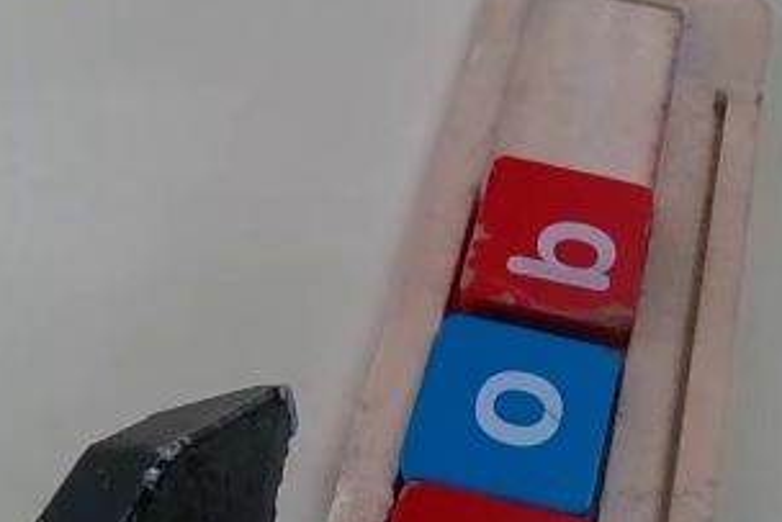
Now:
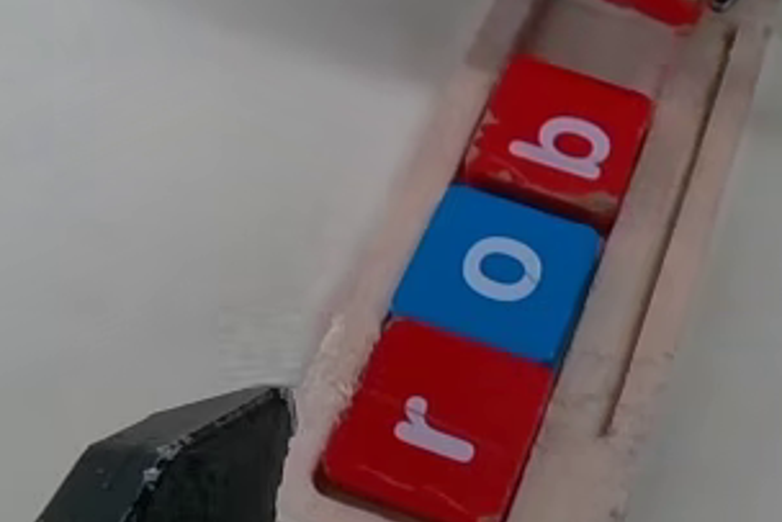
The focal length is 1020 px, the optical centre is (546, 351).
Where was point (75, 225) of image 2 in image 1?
[28, 406]
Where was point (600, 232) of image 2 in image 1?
[618, 350]
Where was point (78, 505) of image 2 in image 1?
on the gripper
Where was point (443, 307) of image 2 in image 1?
[460, 462]
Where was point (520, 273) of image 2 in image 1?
[540, 411]
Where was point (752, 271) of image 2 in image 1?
out of view
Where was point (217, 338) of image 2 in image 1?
out of view
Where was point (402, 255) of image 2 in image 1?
[404, 403]
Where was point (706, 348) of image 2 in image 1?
[748, 467]
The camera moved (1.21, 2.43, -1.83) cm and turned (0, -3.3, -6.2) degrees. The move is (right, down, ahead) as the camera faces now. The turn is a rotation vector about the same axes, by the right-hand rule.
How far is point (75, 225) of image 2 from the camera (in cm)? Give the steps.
In image 1: (28, 406)
Lens distortion: small
Without the rotation = (28, 406) rotated by (0, 3.3, 6.2) degrees = (97, 353)
Shift in y = 353 - 225 = 128 px
Pixels from centre = 353 - 351 = 2 px
Depth = (focal length × move down - pixels from centre × move ahead) / shift = (1020 × 2.43 - 2 × (-1.83)) / 128 = (2478.6 - (-3.66)) / 128 = 2482.26 / 128 = 19.4 cm
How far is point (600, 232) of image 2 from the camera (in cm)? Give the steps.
In image 1: (618, 350)
Lens distortion: small
Without the rotation = (618, 350) rotated by (0, 3.3, 6.2) degrees = (677, 361)
Shift in y = 361 - 232 = 129 px
Pixels from centre = 361 - 351 = 10 px
Depth = (focal length × move down - pixels from centre × move ahead) / shift = (1020 × 2.43 - 10 × (-1.83)) / 129 = (2478.6 - (-18.3)) / 129 = 2496.9 / 129 = 19.4 cm
